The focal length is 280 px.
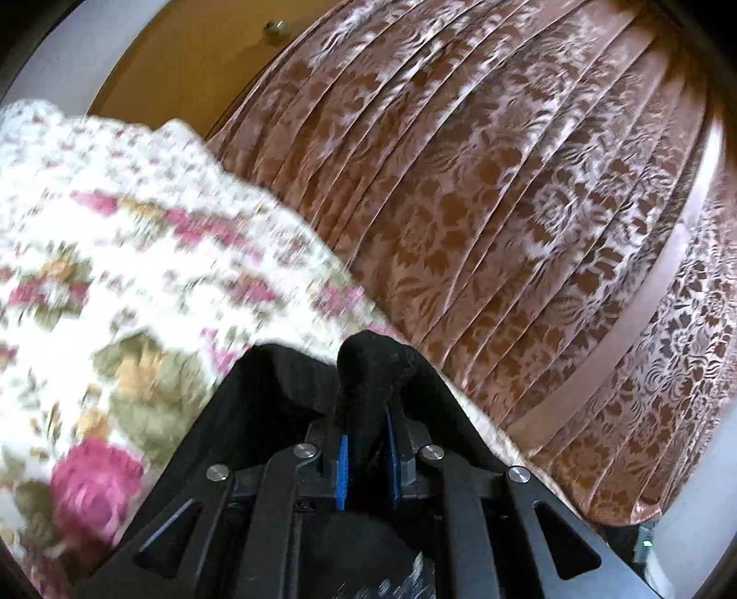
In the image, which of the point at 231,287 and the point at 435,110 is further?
the point at 435,110

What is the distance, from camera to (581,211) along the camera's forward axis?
439 millimetres

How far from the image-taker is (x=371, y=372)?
11.0cm

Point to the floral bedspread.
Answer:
[115, 258]

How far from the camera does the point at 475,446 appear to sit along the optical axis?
10.0 cm

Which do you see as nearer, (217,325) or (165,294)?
(165,294)

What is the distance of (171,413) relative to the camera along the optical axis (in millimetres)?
120

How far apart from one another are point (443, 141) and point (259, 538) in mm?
610

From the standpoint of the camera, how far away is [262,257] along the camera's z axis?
1.219 ft

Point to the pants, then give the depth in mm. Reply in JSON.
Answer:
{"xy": [369, 364], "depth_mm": 112}

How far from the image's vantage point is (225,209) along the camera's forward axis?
15.44 inches

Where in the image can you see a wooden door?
(184, 69)

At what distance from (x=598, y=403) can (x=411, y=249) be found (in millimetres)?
655

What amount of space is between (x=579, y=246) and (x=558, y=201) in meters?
0.111

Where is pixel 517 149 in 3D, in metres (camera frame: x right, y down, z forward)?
(0.292, -0.330, 0.413)

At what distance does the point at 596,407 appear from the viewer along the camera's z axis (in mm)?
556

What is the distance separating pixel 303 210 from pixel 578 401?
77.6cm

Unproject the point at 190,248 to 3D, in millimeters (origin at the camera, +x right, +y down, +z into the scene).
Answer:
(-183, -76, 249)

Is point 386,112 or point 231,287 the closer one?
point 231,287

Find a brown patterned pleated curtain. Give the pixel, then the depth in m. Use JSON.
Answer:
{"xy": [507, 208], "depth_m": 0.466}

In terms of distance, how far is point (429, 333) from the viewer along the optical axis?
0.605m
